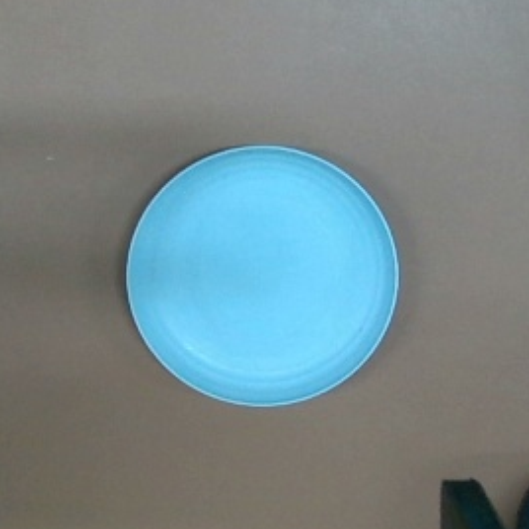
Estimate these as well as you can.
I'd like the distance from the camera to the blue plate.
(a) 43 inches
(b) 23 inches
(b)

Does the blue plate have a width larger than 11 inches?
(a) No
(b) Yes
(a)

